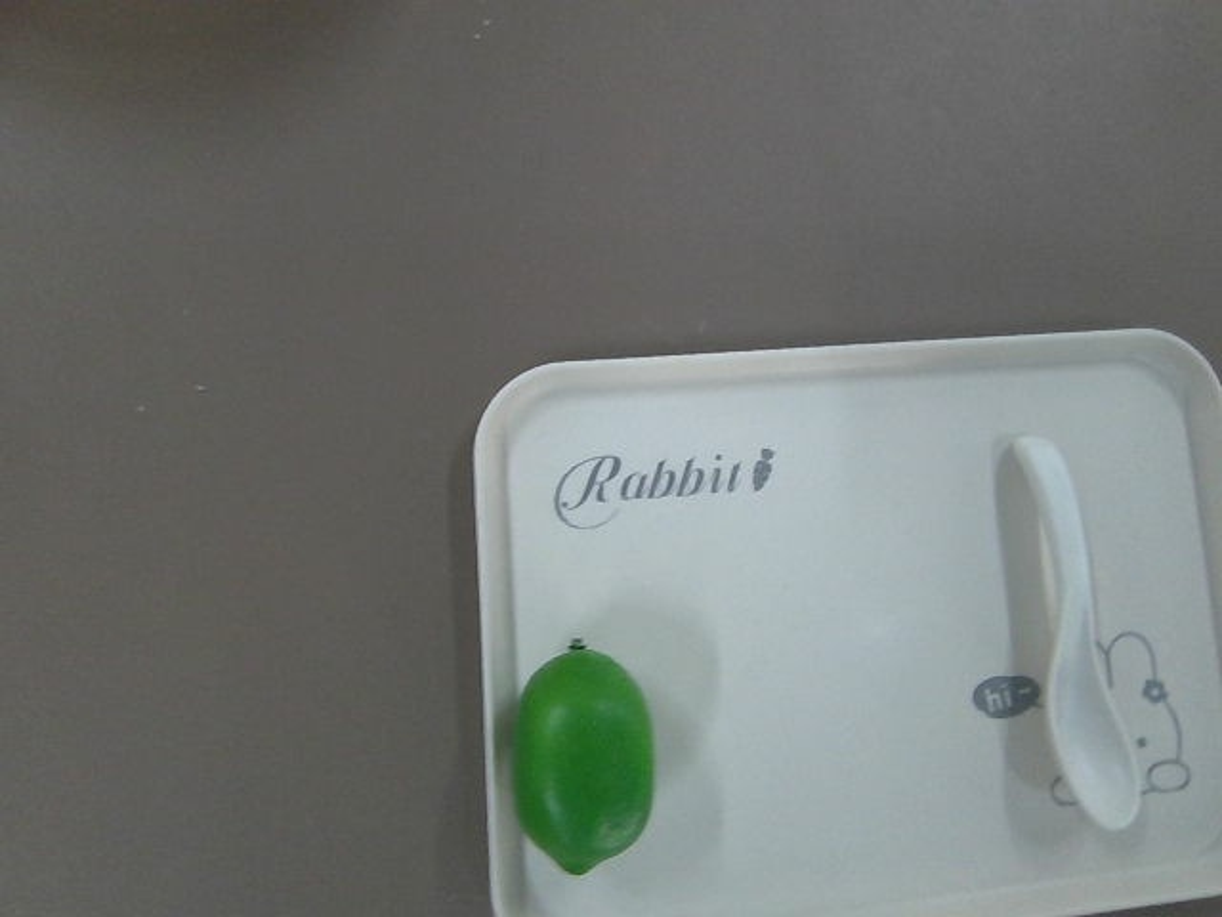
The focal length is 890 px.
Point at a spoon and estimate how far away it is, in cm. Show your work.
Location: (1093, 746)
Endpoints: (1022, 436), (1111, 829)
Size in pixels = √((1111 − 1022)² + (829 − 436)²) = 403 px
Real size ≈ 15.4 cm
Depth = focal length × real size / size in pixels = 890 × 15.4 / 403 = 34.0 cm
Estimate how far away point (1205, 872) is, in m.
0.35
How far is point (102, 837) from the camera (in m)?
0.31
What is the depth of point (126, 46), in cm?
34.5
